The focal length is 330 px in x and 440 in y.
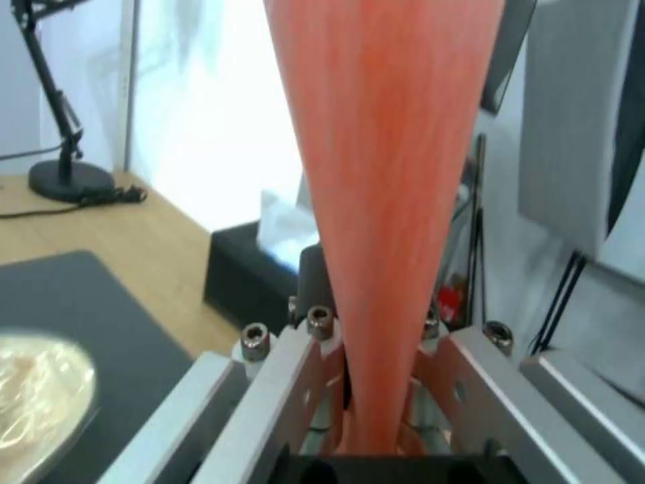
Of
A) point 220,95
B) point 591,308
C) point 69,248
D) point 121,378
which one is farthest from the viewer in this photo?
point 591,308

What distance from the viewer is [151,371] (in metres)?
0.391

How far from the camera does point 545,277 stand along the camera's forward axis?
2044mm

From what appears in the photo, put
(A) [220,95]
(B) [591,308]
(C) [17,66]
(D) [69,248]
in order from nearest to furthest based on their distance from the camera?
(D) [69,248], (A) [220,95], (C) [17,66], (B) [591,308]

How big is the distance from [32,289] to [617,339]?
2581 mm

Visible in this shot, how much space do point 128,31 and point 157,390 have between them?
27.34 inches

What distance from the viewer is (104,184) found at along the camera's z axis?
0.645 metres

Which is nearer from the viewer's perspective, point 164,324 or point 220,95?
point 164,324

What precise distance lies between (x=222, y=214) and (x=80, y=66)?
534 millimetres

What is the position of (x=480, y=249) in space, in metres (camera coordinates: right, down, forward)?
(1.078, 0.040, 2.229)

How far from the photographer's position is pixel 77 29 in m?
0.814

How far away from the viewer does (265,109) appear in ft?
1.956

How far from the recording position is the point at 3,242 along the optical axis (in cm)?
46.2

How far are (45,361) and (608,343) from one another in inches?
100.19

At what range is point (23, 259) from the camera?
0.454m

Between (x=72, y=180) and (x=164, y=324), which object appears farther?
(x=72, y=180)

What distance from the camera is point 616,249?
1760mm

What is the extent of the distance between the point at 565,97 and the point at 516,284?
121.6cm

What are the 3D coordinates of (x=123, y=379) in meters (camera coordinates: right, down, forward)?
(-0.231, 0.120, 0.373)

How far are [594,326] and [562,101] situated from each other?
4.306 ft

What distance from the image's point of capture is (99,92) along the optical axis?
0.813 meters

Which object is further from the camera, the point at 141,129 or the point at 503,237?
the point at 503,237

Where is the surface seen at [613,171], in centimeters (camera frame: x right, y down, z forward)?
(94.8, -17.1, 105.6)
